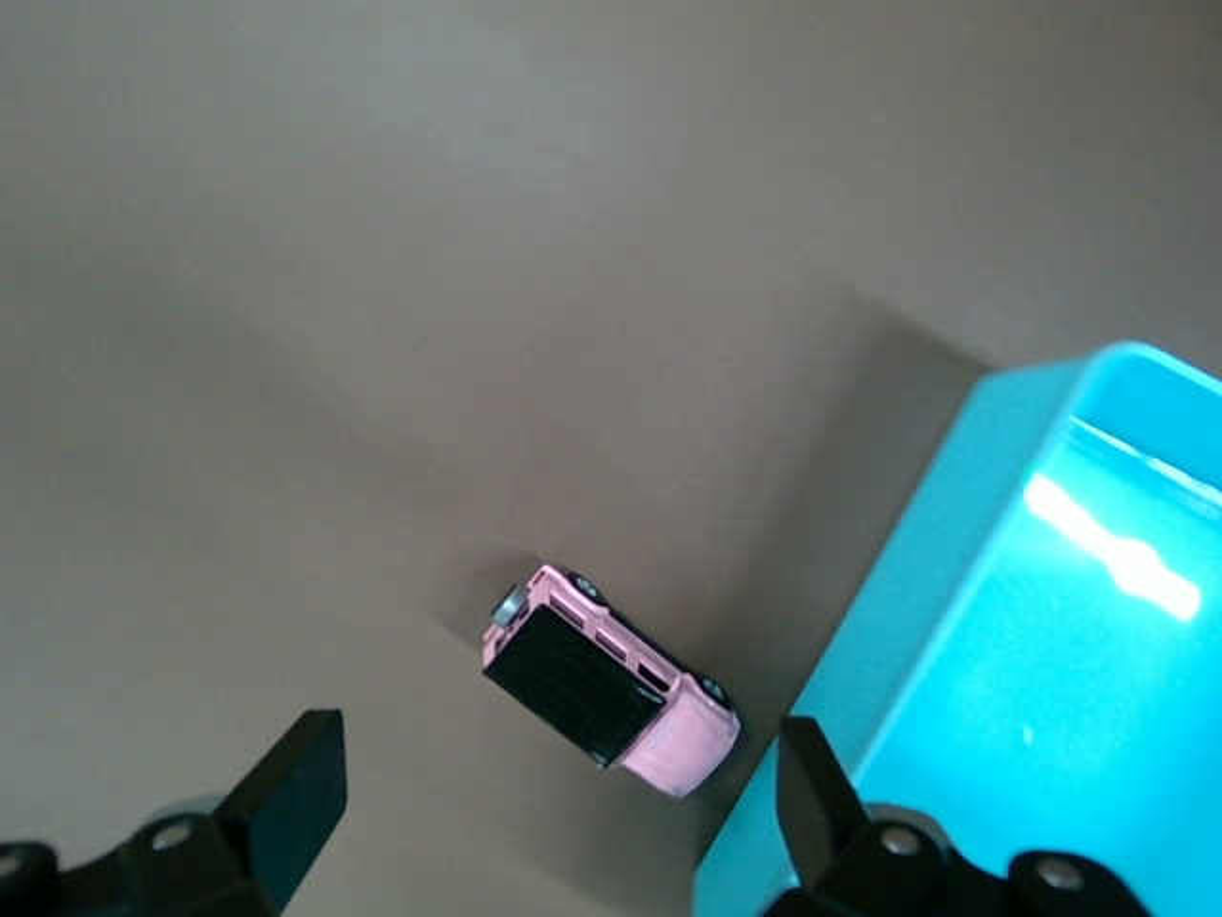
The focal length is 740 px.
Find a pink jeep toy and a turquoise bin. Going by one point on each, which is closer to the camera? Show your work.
Pink jeep toy: at (562, 650), depth ≈ 31.5 cm
Turquoise bin: at (1016, 682), depth ≈ 34.9 cm
Compare the depths: 31.5 < 34.9
Answer: pink jeep toy
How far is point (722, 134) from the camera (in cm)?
32.7
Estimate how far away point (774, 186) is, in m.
0.329
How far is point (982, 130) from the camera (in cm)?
32.3
